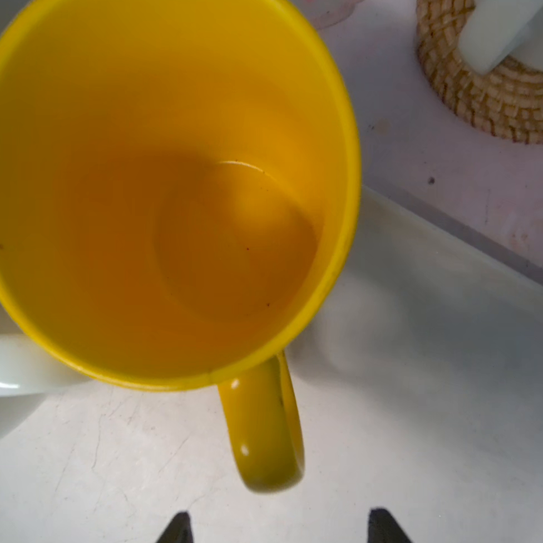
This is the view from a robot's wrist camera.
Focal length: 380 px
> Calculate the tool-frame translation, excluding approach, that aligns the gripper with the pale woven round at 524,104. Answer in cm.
11.0 cm right; 9.1 cm up
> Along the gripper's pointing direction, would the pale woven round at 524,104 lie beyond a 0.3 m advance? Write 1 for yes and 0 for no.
0
